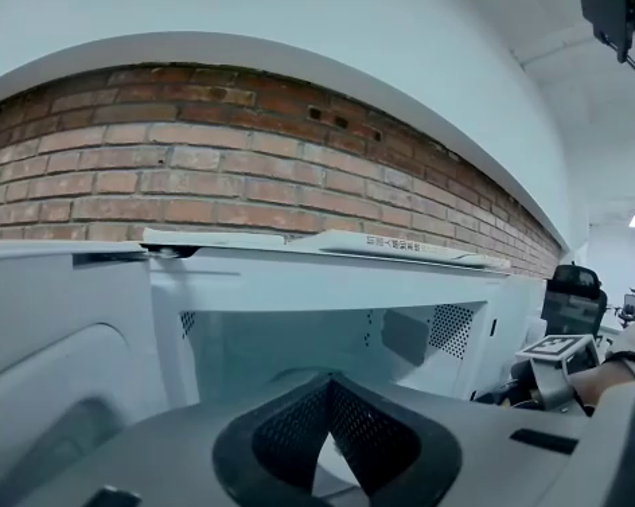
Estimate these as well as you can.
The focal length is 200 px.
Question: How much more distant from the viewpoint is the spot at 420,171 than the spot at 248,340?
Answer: about 0.278m

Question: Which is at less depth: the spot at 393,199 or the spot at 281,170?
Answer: the spot at 281,170

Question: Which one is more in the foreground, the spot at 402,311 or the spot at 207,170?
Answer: the spot at 402,311

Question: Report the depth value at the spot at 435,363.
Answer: about 0.234m

